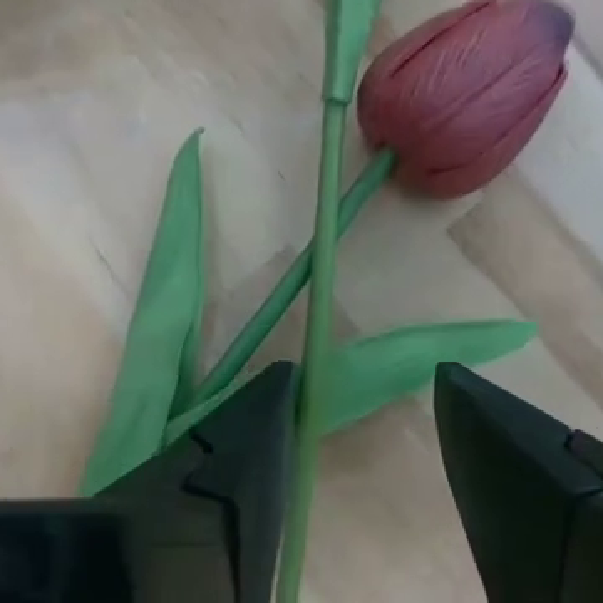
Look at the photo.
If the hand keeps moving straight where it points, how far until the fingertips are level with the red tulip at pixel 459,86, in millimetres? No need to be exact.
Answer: 17 mm
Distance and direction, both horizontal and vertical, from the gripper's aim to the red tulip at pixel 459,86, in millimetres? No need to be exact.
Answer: Right 15 mm, up 57 mm
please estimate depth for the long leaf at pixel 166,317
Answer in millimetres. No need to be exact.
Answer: 118 mm
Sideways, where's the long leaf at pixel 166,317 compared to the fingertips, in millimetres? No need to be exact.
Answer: Left 45 mm
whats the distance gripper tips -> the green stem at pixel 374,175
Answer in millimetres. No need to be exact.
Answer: 46 mm
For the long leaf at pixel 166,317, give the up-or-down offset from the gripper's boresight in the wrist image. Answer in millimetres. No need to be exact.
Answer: Up 10 mm
